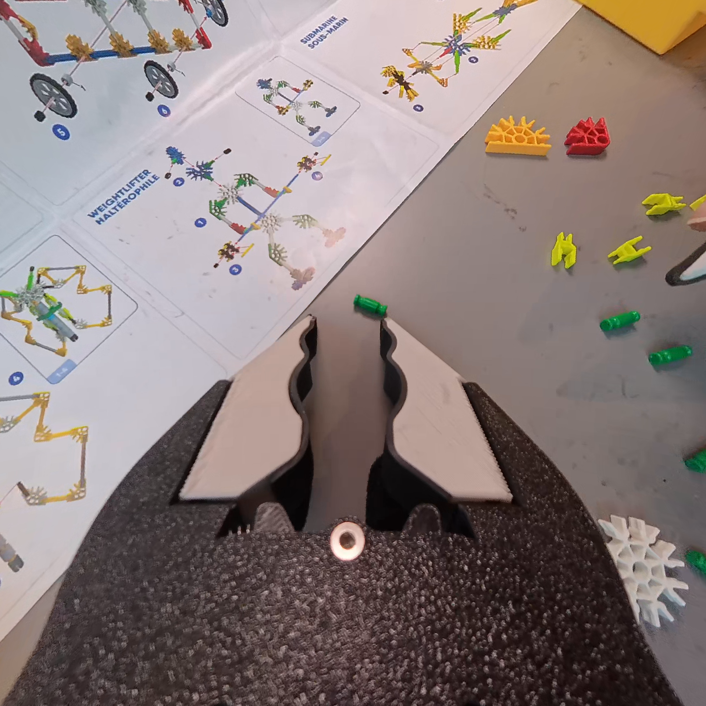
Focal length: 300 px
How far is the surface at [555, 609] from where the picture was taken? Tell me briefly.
About 44 mm.
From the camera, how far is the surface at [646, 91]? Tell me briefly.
Depth: 200 mm.
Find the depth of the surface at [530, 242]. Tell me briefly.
Roughly 170 mm.
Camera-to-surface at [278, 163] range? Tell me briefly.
183 mm or so.
